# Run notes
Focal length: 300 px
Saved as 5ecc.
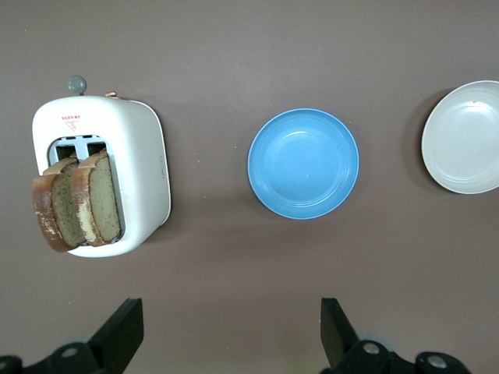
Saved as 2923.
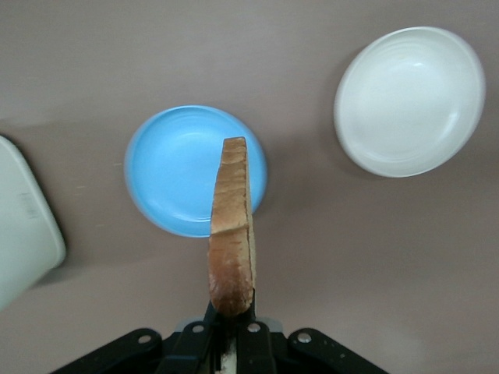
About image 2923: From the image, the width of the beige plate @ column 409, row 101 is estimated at 20 cm.
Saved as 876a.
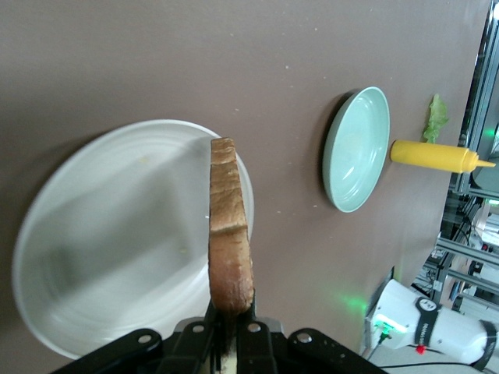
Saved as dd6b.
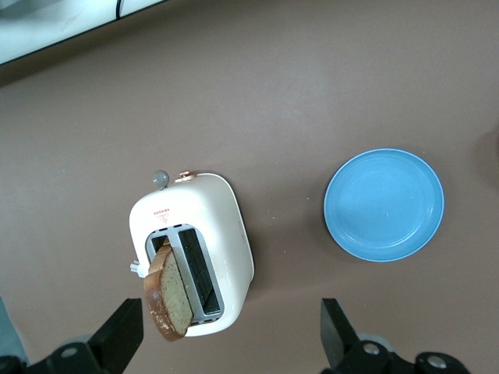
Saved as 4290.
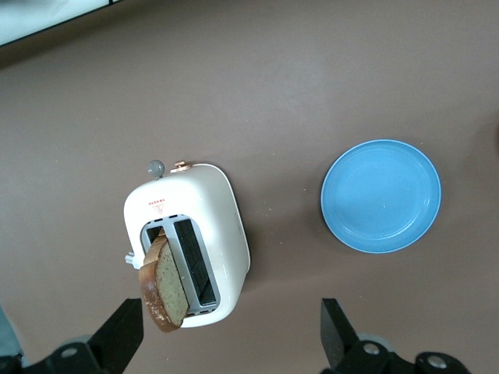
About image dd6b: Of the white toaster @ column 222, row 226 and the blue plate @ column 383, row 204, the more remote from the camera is the blue plate.
